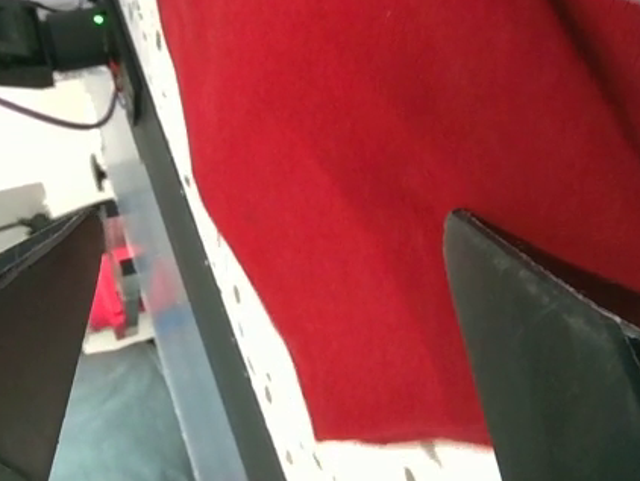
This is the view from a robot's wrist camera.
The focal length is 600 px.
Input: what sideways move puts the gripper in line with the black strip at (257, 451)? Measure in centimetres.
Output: 1.5 cm left
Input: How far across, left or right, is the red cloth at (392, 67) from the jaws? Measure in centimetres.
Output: 3.1 cm right
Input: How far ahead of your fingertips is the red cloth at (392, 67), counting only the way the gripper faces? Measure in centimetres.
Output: 3.4 cm
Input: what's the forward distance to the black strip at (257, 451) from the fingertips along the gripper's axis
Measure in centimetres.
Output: 3.8 cm
